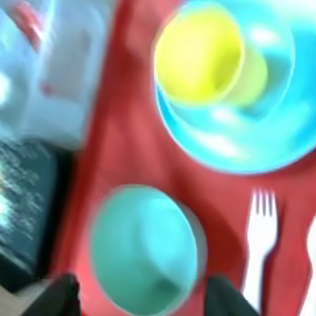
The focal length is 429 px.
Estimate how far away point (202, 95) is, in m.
0.321
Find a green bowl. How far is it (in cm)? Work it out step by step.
Position in the image: (144, 249)
Endpoints: (94, 218), (195, 286)
Apparent size = √((195 − 94)² + (286 − 218)²) = 122 px
Actual size ≈ 11.6 cm
Depth = focal length × actual size ÷ apparent size = 429 × 11.6 ÷ 122 = 40.8 cm
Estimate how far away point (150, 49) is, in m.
0.460
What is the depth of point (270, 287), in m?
0.366
